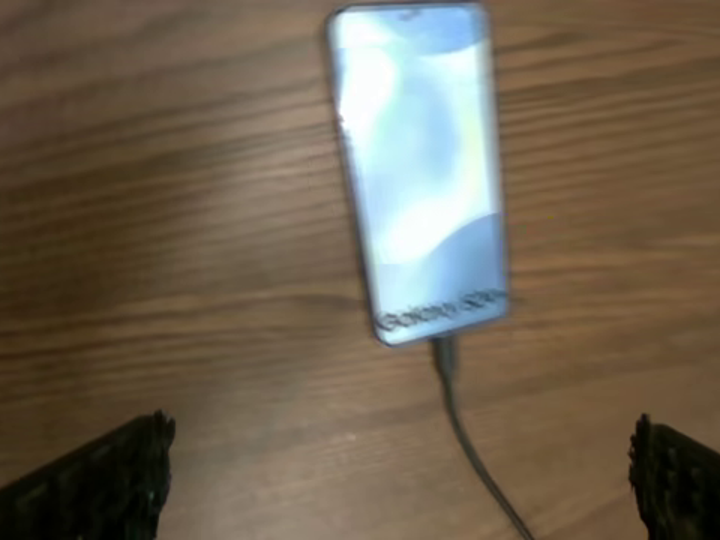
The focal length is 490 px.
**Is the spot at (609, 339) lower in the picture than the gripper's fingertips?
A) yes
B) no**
B

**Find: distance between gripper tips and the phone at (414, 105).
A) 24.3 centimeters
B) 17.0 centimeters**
B

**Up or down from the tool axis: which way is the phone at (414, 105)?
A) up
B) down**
A

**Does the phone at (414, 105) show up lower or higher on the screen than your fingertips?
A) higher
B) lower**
A

